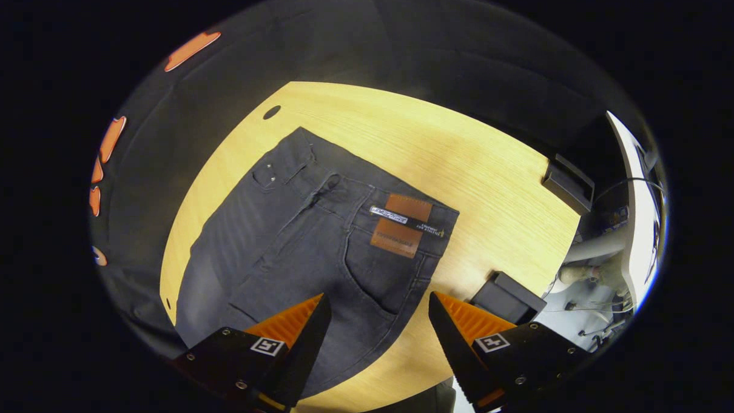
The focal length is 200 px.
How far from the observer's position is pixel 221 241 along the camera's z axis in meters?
0.261

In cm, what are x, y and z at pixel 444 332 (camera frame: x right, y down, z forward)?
(5.0, 9.2, 9.5)

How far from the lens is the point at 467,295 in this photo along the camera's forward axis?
0.156m

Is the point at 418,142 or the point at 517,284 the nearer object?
the point at 517,284

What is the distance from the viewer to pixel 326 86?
0.373 m

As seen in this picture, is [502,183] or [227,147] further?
[227,147]

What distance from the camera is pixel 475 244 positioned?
0.174 m

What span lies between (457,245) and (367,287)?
102mm

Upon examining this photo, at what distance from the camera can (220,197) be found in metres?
0.307

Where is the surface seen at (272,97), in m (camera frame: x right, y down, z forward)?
(-0.275, -0.360, 0.429)

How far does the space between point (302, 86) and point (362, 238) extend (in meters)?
0.488

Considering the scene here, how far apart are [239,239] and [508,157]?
0.402m

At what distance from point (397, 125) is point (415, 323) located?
0.939ft

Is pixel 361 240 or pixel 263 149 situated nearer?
pixel 361 240

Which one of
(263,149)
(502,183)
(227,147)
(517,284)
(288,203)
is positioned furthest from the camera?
(227,147)

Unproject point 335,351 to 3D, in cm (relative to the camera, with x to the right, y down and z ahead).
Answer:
(-3.6, 17.5, 15.1)

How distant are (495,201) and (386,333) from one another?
198 mm

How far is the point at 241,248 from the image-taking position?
23.9 cm

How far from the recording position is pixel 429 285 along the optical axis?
171mm

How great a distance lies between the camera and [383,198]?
0.650 ft

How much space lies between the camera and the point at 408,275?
0.169m

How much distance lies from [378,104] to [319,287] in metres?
0.322

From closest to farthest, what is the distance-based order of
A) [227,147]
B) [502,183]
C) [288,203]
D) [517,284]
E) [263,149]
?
[517,284] < [502,183] < [288,203] < [263,149] < [227,147]
